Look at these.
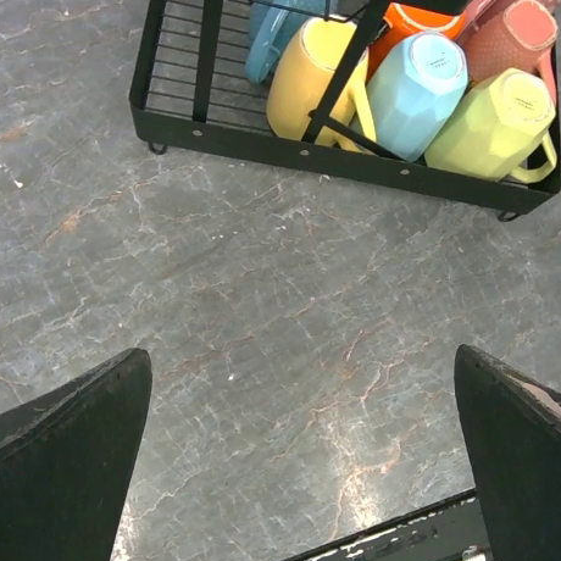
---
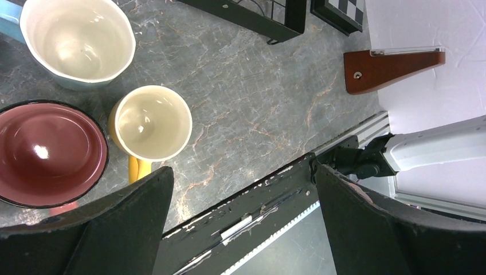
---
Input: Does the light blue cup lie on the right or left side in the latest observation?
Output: left
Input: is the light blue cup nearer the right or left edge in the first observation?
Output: right
